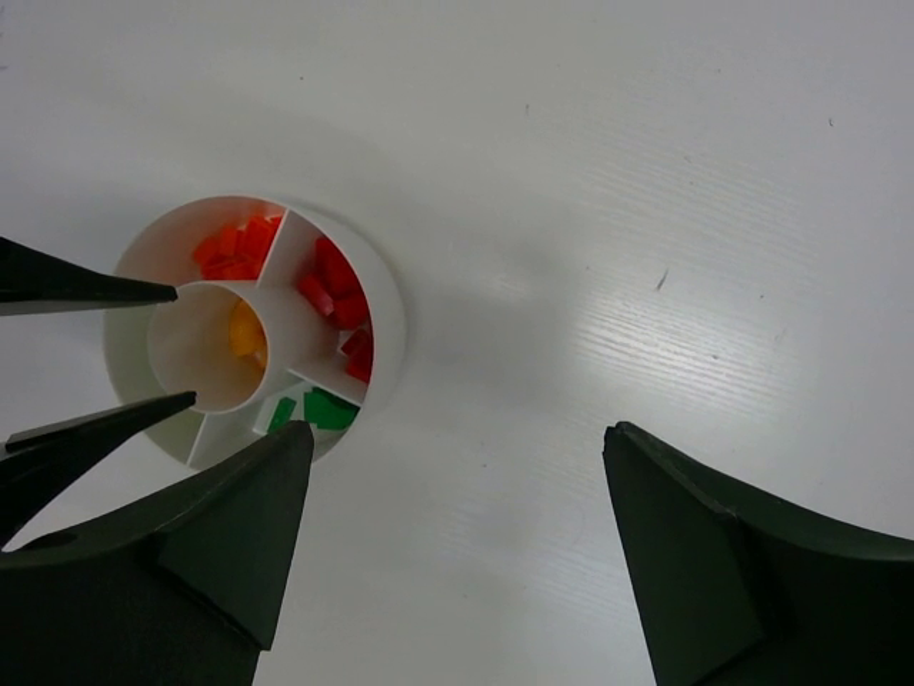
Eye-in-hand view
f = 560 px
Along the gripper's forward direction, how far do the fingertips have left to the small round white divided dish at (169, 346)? 102 mm more.
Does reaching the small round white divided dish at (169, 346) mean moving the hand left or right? I'm going with left.
